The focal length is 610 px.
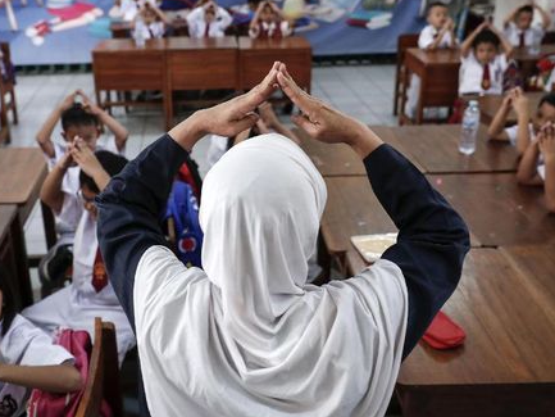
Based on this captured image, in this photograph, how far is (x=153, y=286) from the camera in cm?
92

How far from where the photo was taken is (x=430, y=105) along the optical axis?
5011mm

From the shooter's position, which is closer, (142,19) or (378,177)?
(378,177)

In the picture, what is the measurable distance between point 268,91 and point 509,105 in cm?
229

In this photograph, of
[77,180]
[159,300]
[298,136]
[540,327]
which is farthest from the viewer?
[298,136]

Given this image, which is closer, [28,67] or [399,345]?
[399,345]

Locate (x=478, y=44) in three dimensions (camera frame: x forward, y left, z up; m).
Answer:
(4.70, -1.52, 1.25)

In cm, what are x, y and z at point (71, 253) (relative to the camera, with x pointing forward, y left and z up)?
(238, 81, -18)

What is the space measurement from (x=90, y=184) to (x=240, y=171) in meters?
1.51

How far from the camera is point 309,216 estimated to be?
827 mm

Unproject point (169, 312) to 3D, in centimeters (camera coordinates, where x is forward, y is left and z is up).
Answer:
(88, 15, -15)

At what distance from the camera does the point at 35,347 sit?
153 centimetres

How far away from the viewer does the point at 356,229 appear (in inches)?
85.4

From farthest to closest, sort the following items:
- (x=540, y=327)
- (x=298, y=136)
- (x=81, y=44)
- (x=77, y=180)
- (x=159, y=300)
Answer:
(x=81, y=44) > (x=298, y=136) > (x=77, y=180) > (x=540, y=327) > (x=159, y=300)

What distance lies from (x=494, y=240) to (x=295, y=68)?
3.64 metres

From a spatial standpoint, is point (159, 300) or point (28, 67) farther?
point (28, 67)

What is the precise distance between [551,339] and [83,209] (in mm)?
1722

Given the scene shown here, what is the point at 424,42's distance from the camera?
18.1 ft

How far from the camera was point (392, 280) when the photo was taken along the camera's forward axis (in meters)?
0.94

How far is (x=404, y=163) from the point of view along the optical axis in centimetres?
106

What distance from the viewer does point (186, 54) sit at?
212 inches

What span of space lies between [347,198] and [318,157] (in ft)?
1.60

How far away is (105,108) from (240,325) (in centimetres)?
527
